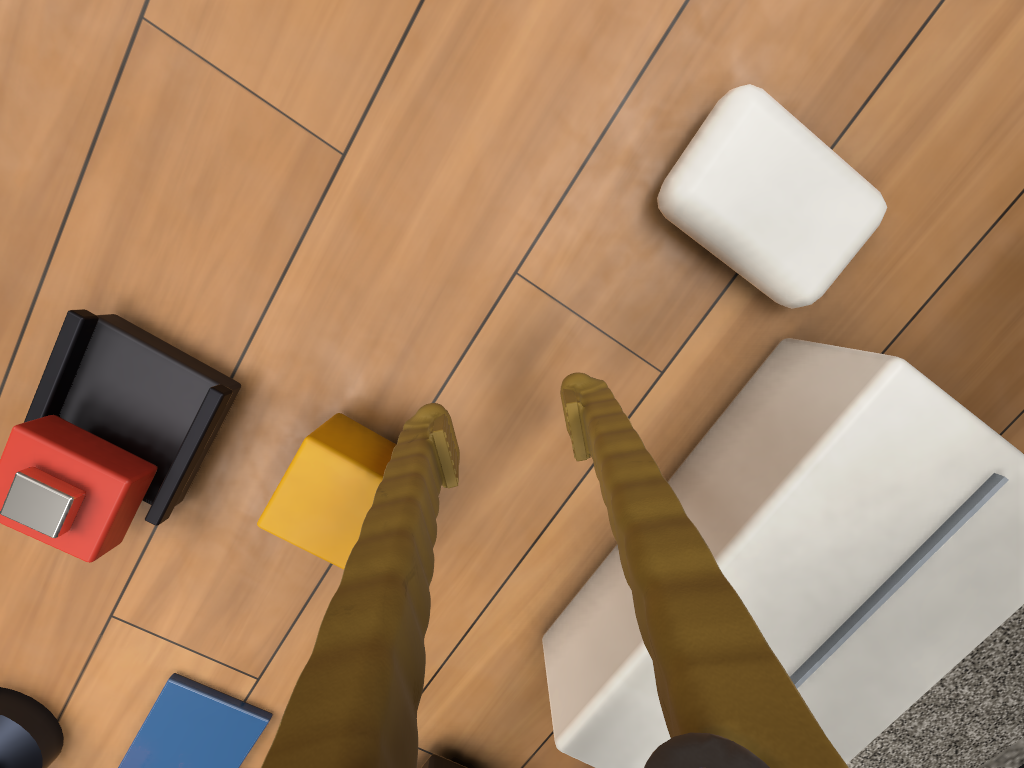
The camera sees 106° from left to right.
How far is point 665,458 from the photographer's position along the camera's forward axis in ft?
1.075

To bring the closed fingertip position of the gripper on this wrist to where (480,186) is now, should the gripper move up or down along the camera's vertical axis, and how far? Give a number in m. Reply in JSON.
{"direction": "up", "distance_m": 0.162}

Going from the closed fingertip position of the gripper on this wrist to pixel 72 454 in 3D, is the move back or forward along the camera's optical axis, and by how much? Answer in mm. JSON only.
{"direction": "forward", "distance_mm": 21}

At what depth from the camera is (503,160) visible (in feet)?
0.884

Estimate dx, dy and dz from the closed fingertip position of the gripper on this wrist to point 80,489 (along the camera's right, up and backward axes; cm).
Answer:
(-28.3, -4.6, -2.5)

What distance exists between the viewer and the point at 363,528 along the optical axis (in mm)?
124

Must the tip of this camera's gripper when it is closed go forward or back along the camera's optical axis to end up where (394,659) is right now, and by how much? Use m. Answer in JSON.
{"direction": "back", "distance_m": 0.151}

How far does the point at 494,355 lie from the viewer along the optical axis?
0.302 metres

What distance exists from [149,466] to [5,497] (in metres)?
0.082

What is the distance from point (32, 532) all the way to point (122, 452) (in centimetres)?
7.5

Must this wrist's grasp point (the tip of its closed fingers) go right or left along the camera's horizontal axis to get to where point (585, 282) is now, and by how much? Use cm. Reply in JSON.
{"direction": "right", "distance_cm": 5.7}

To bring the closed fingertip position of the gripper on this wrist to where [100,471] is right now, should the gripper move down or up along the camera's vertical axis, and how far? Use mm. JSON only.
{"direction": "down", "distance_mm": 34}

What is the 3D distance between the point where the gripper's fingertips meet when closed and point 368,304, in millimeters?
145

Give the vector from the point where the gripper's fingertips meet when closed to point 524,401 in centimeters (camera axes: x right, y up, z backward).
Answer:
(1.2, 0.9, -7.9)

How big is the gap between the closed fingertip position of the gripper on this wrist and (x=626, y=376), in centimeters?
12.4

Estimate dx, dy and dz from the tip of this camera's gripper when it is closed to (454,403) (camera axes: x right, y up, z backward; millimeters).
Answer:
(-44, 8, -78)

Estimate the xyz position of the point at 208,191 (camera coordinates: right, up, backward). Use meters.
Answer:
(-0.209, 0.132, -0.268)

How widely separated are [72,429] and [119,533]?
81mm

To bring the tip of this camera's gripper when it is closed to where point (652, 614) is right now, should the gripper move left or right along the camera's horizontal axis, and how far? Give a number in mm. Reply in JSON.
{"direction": "right", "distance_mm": 29}

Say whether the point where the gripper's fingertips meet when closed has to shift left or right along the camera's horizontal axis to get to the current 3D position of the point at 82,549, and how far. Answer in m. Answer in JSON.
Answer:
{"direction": "left", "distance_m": 0.296}
